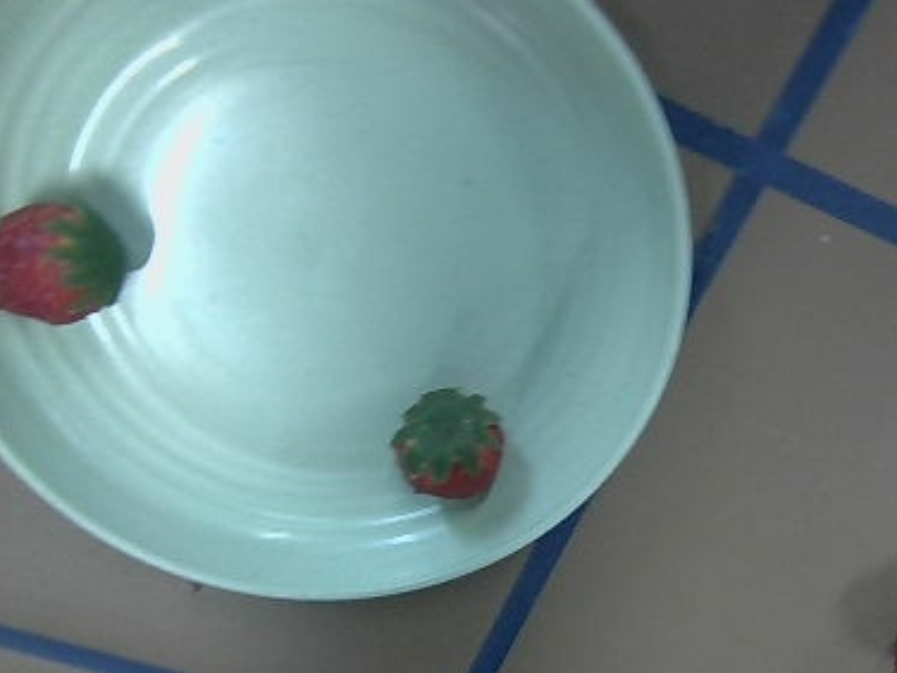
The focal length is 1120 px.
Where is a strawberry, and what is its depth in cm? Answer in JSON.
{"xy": [449, 445], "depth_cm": 30.9}
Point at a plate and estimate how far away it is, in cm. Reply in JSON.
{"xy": [375, 149], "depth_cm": 29.2}
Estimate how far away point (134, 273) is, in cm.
30.1
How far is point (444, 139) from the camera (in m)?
0.29
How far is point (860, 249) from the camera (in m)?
0.33
